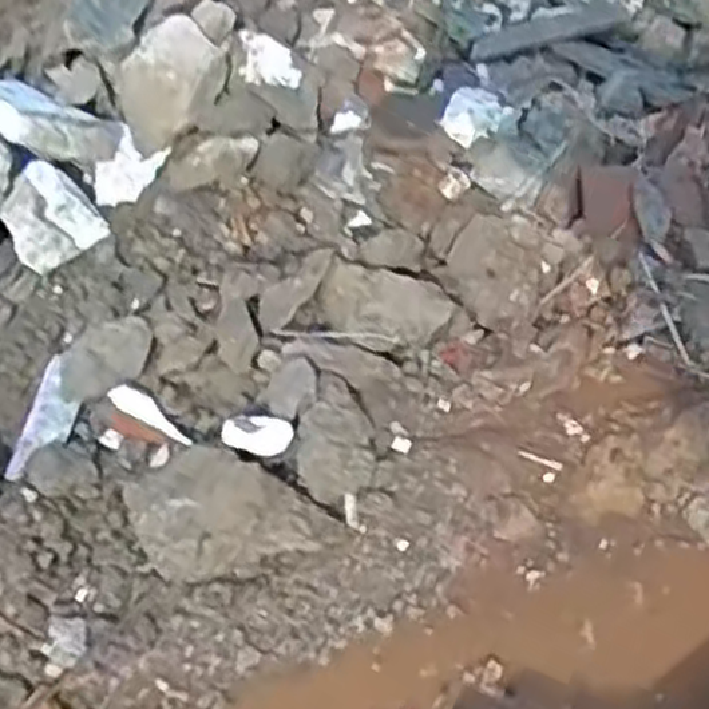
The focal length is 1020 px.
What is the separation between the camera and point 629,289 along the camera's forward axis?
810mm

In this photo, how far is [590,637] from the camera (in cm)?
66.4

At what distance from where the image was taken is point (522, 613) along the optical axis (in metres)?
0.680

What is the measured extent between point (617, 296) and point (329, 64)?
330 mm

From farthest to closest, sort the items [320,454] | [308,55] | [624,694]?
[308,55]
[320,454]
[624,694]

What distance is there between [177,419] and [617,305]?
0.354 m

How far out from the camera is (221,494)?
720mm

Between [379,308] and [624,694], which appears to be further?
[379,308]

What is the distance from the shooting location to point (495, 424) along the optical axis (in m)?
0.770

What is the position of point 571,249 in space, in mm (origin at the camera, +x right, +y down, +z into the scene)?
(178, -86, 824)

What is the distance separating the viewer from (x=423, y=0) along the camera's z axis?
3.179 ft

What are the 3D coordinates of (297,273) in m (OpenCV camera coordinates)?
(-0.043, -0.063, 0.802)

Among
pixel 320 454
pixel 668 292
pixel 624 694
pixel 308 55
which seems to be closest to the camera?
pixel 624 694

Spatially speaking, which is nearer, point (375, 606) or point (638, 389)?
point (375, 606)

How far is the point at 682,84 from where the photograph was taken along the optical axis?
0.911 meters

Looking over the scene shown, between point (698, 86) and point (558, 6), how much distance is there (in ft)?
0.499

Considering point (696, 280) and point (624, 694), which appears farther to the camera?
point (696, 280)

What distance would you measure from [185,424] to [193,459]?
0.133 ft

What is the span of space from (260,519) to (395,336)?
0.567 ft

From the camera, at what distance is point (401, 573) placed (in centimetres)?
70.5

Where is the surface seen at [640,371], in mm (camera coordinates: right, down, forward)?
(224, 13, 784)

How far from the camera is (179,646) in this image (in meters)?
0.697

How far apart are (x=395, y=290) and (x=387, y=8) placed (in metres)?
0.343
